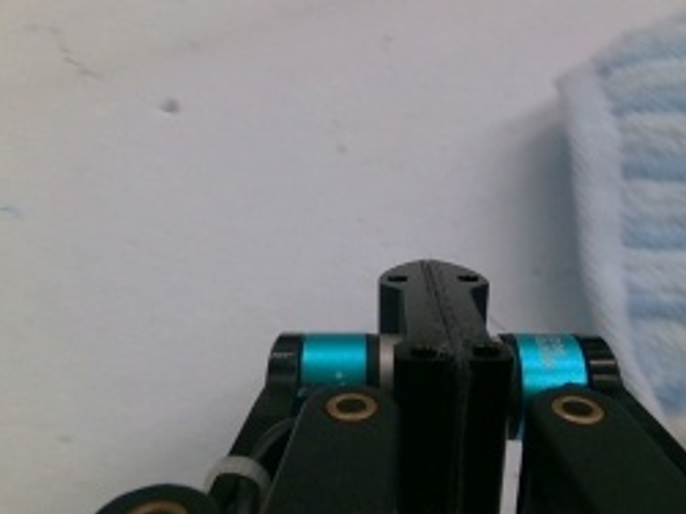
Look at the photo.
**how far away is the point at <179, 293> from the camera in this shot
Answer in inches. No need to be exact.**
Somewhere near 6 in.

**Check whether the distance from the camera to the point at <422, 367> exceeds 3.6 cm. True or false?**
true

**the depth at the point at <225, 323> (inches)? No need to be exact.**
The depth is 6 in.

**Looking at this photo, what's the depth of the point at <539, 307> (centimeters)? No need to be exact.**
The depth is 16 cm.

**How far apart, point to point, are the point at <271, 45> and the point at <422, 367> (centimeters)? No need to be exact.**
18 cm or so.

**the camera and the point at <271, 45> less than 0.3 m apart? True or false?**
true

